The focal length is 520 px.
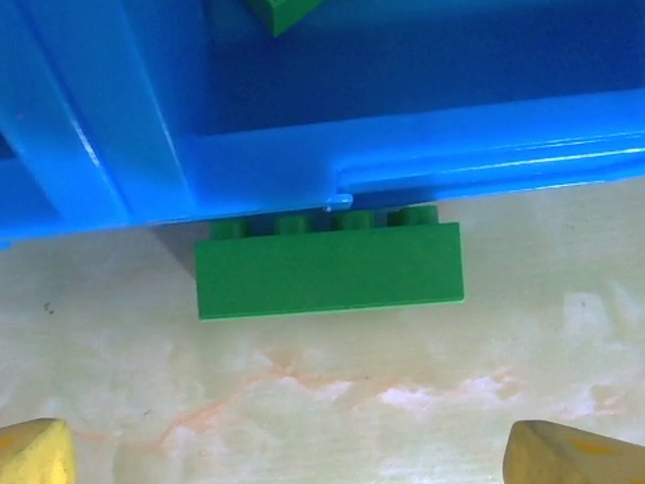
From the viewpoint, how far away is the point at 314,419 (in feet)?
0.508

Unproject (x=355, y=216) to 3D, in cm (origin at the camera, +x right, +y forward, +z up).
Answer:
(0.8, 12.7, 0.6)

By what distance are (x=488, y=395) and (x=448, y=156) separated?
0.088 m

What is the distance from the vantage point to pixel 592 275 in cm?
16.1

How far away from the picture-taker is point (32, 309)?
0.149 metres

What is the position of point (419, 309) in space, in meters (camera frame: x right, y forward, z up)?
(0.029, 0.157, -0.020)

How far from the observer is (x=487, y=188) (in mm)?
131

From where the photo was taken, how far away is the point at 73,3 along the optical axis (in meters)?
0.060

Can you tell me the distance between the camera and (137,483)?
0.151m

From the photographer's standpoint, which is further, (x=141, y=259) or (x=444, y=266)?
(x=141, y=259)

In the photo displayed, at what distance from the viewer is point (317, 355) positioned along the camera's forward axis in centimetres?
15.5

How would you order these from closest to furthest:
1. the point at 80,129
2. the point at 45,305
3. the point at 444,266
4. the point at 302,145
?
the point at 80,129 → the point at 302,145 → the point at 444,266 → the point at 45,305

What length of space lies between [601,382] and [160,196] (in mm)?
141

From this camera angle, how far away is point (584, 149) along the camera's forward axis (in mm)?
105

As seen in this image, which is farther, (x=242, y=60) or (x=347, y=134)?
(x=242, y=60)

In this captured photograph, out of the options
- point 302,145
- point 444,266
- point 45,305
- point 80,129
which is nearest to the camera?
point 80,129

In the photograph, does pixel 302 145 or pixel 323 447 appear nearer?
pixel 302 145

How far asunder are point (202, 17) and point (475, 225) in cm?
9.7

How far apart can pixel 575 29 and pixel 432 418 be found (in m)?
0.121

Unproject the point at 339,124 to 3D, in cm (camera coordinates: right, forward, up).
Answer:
(0.3, 10.0, 2.2)

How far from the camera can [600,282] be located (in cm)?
16.2

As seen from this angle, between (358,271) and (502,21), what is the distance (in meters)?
0.089

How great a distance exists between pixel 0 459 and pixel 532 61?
16.1 cm
